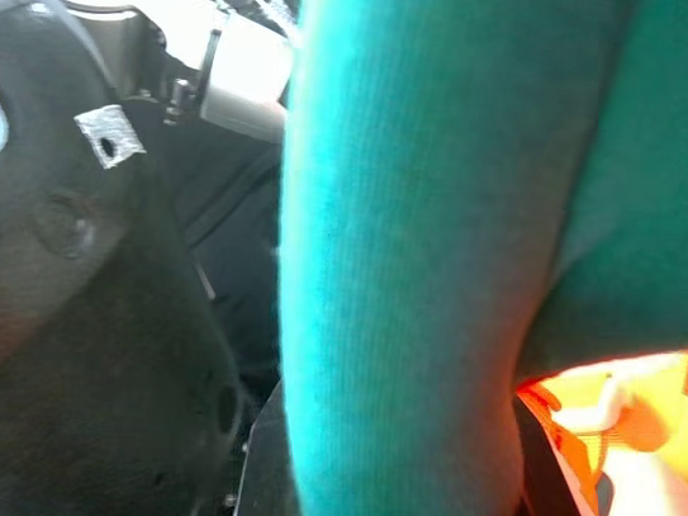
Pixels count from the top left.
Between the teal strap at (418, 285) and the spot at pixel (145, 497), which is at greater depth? The spot at pixel (145, 497)
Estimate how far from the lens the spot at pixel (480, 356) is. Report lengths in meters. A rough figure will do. 0.06 meters
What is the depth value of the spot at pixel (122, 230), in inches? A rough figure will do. 9 inches
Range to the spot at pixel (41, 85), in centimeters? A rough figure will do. 21 centimeters
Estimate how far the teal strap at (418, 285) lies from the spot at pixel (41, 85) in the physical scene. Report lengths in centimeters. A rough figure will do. 21 centimeters
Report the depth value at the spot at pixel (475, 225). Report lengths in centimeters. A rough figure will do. 6 centimeters
